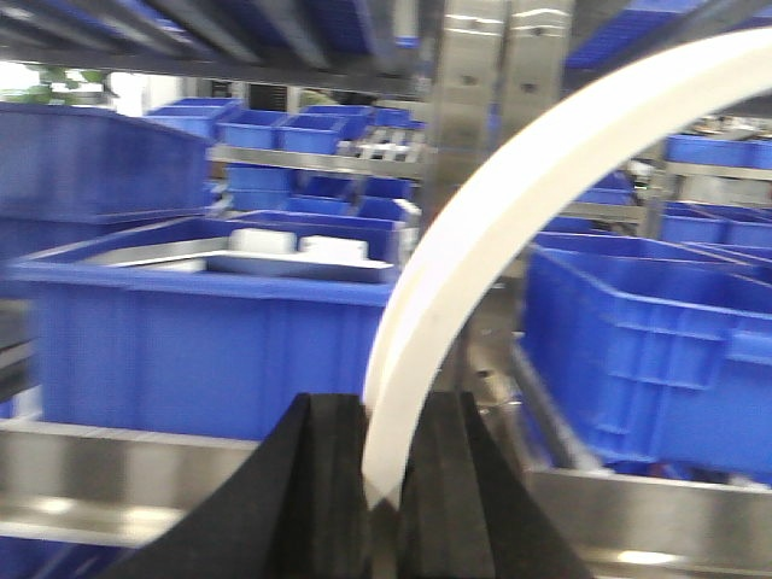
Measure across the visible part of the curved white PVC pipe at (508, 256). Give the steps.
Physical span: about 8.3 cm
Opposite edges: (367, 414), (704, 40)
Span in the image = sqrt((704 - 367)^2 + (414 - 40)^2) = 503 px
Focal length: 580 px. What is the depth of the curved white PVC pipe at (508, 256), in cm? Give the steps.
Depth = focal length * physical span / span in the image = 580 * 8.3 / 503 = 9.6 cm
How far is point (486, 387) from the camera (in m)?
0.682
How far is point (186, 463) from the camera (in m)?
0.540
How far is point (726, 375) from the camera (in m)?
0.530
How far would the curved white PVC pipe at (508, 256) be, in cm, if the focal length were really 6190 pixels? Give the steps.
Depth = focal length * physical span / span in the image = 6190 * 8.3 / 503 = 102.1 cm
